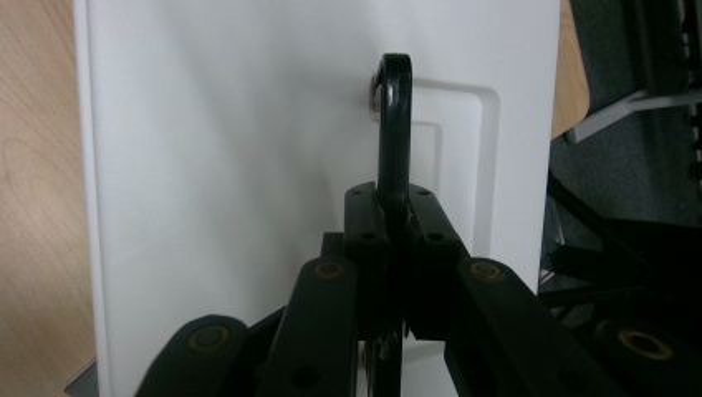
Determine whether the spot at pixel (427, 151) is positioned farther from the camera than the spot at pixel (673, 25). Write 1 for yes and 0 for no.
Answer:
0
Please tell me the depth of the spot at pixel (323, 272) as seen from the camera. (in cm) Digits only.
Answer:
7.4
Is the spot at pixel (67, 111) more remote from the camera than the spot at pixel (593, 214)? Write 1 for yes and 0 for no.
Answer:
0
